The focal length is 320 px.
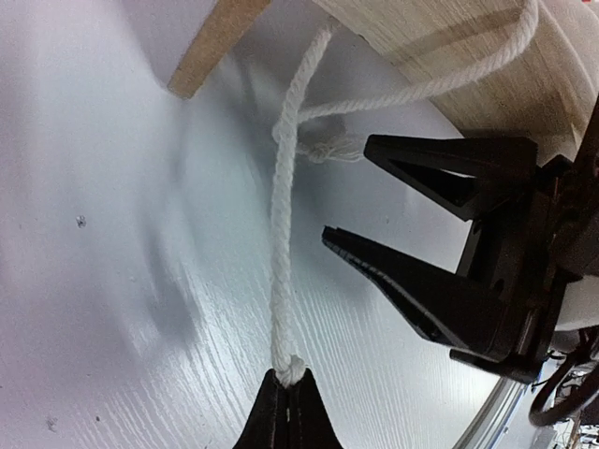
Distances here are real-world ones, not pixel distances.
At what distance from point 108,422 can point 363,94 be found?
0.780 ft

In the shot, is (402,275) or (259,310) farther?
(259,310)

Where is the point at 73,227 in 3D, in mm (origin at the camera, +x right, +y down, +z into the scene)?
(-86, 3, 106)

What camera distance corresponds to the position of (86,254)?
0.356 ft

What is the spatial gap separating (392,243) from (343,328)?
6.7 centimetres

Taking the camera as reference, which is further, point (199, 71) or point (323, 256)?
point (323, 256)

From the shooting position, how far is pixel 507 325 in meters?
0.093

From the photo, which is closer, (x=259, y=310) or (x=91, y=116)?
(x=91, y=116)

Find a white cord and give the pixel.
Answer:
(281, 253)

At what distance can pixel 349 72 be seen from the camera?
0.198 meters

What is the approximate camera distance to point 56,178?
0.103 meters

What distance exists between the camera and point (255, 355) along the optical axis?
14.6 cm

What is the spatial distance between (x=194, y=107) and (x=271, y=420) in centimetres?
12.9

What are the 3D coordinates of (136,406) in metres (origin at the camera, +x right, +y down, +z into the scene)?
(-0.067, 0.082, 0.112)

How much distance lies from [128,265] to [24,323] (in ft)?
0.172

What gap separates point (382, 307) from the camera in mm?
198

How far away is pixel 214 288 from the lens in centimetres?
13.8

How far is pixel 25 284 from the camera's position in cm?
9.3
